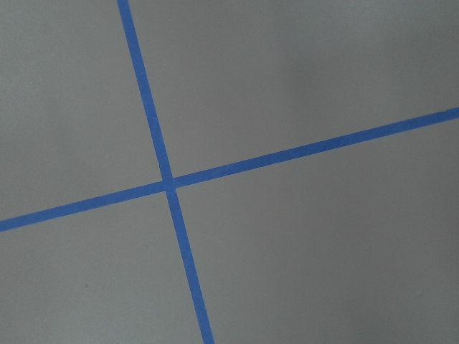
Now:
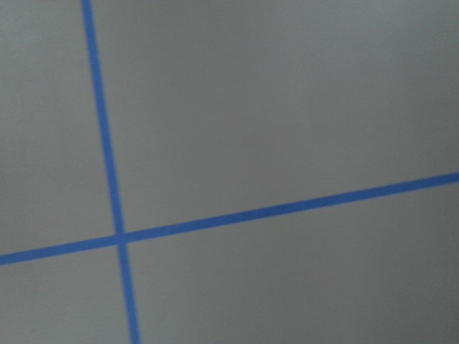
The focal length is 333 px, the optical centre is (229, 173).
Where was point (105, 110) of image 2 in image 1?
[141, 49]
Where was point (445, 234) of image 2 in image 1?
out of view
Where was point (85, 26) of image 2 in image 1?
out of view
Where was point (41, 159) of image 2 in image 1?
[79, 107]
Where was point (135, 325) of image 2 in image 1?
[193, 272]
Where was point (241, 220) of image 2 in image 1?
[294, 155]
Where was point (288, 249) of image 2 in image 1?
[346, 182]
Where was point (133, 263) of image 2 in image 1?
[185, 208]
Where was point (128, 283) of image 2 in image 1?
[181, 229]
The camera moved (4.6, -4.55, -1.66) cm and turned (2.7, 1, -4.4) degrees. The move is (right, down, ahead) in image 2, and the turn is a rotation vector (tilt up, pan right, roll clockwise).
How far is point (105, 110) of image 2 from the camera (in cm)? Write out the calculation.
In image 1: (141, 49)
Lens distortion: small
Without the rotation = (141, 49) rotated by (-2.7, -1, 4.4) degrees = (145, 60)
Shift in y = 60 − 110 = -50 px
Pixels from centre = 60 − 173 = -113 px
Depth = (focal length × move down − pixels from centre × move ahead) / shift = (333 × (-4.55) − (-113) × (-1.66)) / (-50) = (-1515.15 − 187.58) / (-50) = -1702.73 / (-50) = 34.1 cm
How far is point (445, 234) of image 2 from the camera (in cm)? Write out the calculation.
In image 1: out of view, so can't triangulate
Estimated depth ≈ 34.3 cm
